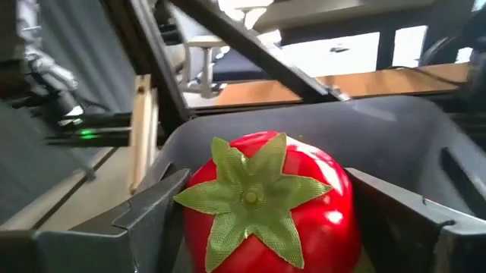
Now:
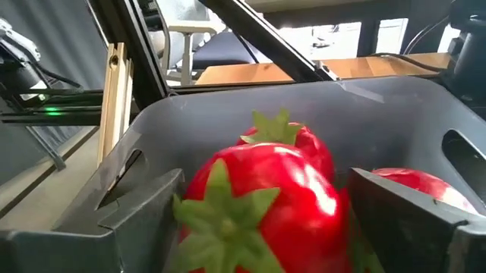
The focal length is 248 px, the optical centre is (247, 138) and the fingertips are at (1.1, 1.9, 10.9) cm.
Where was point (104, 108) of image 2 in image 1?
[133, 134]
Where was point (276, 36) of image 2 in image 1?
[284, 61]
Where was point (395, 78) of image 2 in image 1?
[399, 98]
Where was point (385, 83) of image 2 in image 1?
[390, 103]
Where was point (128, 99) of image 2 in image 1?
[155, 124]
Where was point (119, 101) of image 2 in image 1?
[147, 127]
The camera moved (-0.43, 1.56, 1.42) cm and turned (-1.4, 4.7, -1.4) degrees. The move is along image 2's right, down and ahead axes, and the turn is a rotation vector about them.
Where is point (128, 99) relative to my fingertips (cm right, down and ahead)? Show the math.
In image 1: (155, 124)
Lens distortion: small
Corrected for the turn = (155, 124) rotated by (1.4, -4.7, 1.4) degrees = (131, 115)
Parallax in y = 115 - 99 = 16 px
Pixels from centre = 115 - 138 = -23 px
Depth = (focal length · move down - pixels from centre · move ahead) / parallax = (248 · 1.56 - (-23) · 1.42) / 16 = (386.88 - (-32.66)) / 16 = 419.54 / 16 = 26.2 cm
Right of the camera = (x - centre x) · depth / focal length = (128 - 247) · 26.2 / 248 = -12.6 cm
Down from the camera = (y - centre y) · depth / focal length = (99 - 138) · 26.2 / 248 = -4.1 cm
From the fingertips = (right, down, depth) - fingertips = (-12.6, -4.1, 26.2) - (1.1, 1.9, 10.9) = (-13.7, -6.0, 15.3) cm
If I closed now, would that point be between the fingertips? no
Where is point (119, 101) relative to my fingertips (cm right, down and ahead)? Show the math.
In image 1: (147, 127)
Lens distortion: small
Corrected for the turn = (147, 127) rotated by (1.4, -4.7, 1.4) degrees = (123, 118)
Parallax in y = 118 - 101 = 17 px
Pixels from centre = 118 - 138 = -20 px
Depth = (focal length · move down - pixels from centre · move ahead) / parallax = (248 · 1.56 - (-20) · 1.42) / 17 = (386.88 - (-28.4)) / 17 = 415.28 / 17 = 24.4 cm
Right of the camera ≈ -12.8 cm
Down from the camera ≈ -3.6 cm
From the fingertips = (right, down, depth) - fingertips = (-12.8, -3.6, 24.4) - (1.1, 1.9, 10.9) = (-13.9, -5.5, 13.5) cm
If I closed now, would that point be between the fingertips? no
